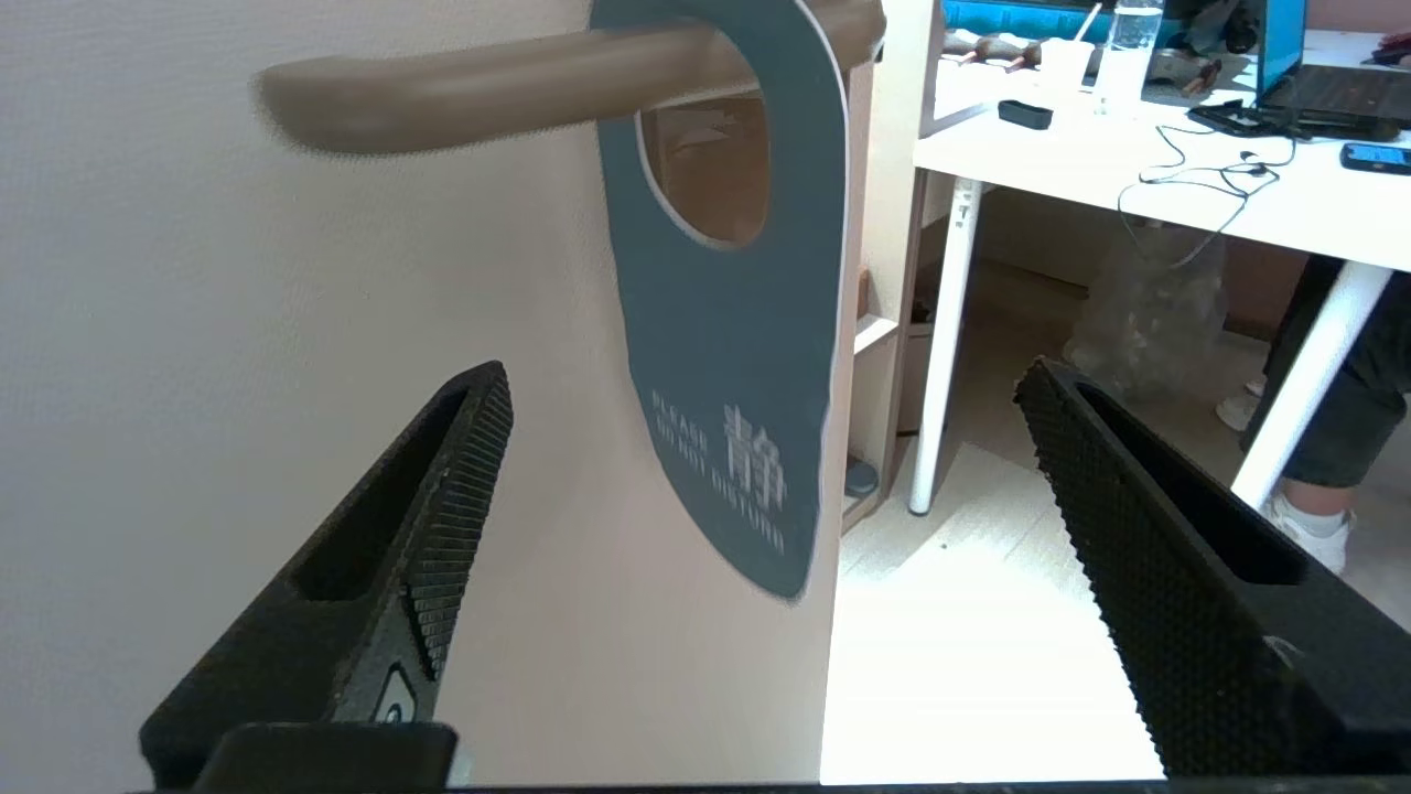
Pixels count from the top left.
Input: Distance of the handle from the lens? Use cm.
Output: 13.0 cm.
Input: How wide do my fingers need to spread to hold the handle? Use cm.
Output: 1.7 cm.
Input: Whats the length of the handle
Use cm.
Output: 9.1 cm.
